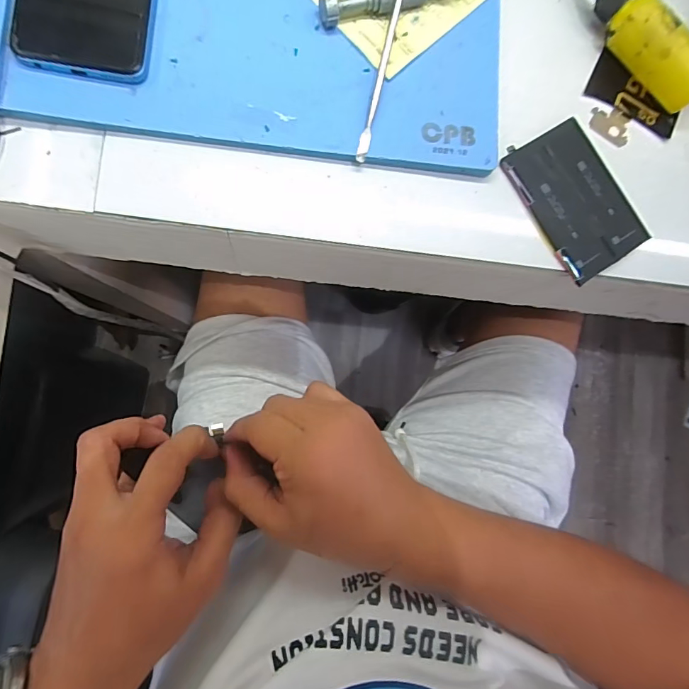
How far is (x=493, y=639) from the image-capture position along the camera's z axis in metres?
0.270

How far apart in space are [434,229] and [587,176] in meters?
0.122

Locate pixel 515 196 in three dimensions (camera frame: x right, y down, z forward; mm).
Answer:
(121, -104, 300)

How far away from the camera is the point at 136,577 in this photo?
224 mm

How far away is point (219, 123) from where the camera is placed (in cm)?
27.3

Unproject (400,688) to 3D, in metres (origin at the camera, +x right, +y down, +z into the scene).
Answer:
(0.032, 0.194, 0.239)

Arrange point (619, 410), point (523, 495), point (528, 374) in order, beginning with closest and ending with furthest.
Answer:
1. point (523, 495)
2. point (528, 374)
3. point (619, 410)

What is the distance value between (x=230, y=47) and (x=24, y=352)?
0.409 m

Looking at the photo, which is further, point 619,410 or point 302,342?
point 619,410

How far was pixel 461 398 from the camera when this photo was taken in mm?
502

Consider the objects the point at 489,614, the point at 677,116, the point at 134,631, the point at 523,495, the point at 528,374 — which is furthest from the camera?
the point at 528,374

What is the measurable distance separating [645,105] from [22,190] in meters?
0.441

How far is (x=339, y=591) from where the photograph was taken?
287 mm

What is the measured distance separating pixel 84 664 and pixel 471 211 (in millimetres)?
350

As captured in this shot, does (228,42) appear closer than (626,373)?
Yes

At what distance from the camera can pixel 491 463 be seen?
45.0 centimetres

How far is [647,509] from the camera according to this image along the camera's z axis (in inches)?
44.23

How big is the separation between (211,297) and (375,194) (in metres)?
0.258

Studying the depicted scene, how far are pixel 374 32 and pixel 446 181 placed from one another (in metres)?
0.112

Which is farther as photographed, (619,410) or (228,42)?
(619,410)

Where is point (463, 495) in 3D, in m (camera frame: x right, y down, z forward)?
(0.118, 0.150, 0.420)

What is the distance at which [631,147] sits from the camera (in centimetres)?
31.9

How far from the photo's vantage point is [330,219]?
285 millimetres
